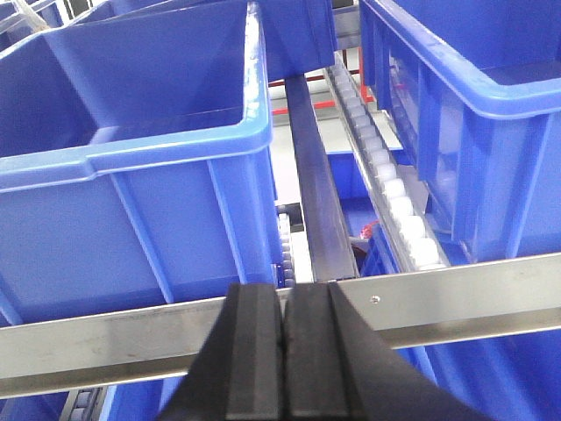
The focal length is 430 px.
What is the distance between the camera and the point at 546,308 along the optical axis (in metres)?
0.390

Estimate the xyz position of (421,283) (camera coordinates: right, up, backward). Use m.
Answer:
(0.118, -0.073, -0.363)

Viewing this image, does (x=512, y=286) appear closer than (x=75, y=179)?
No

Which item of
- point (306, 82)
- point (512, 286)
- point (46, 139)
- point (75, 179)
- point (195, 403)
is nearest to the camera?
point (195, 403)

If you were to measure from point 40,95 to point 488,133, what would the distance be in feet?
1.981

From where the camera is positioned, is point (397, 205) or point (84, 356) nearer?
point (84, 356)

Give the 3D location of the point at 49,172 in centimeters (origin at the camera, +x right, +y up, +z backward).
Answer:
(-15.4, 1.6, -29.3)

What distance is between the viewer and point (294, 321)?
0.322 feet

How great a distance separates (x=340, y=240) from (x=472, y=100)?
17.0 centimetres

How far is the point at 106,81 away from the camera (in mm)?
725

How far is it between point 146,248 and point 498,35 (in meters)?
0.630

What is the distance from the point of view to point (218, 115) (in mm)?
737

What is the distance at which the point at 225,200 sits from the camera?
325mm

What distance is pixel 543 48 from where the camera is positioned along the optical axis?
69.3 cm

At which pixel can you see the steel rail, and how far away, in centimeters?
(115,337), 39.0 centimeters

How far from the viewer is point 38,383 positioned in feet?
1.337

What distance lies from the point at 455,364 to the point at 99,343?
26.66 inches

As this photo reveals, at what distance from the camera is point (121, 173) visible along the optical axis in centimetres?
30.8

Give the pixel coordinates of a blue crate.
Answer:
[132,202]
